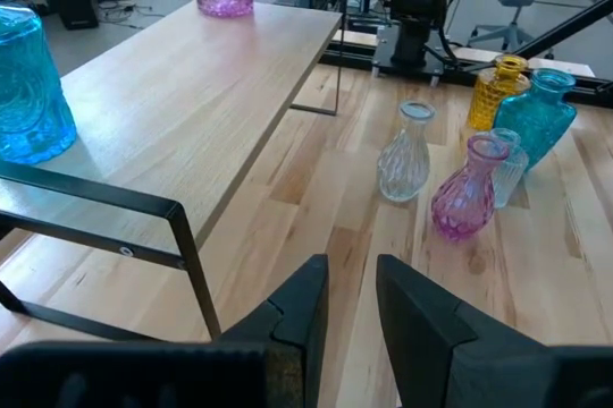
1. Compute the lateral displacement of the pink vase at (463,198) from the center of the fingertips. I need it in centimeters.
Probably 12.7 centimeters to the right.
2. how far do the fingers have to go forward to get to the pink vase at (463,198)
I need it in centimeters.
It's 24.8 centimeters.
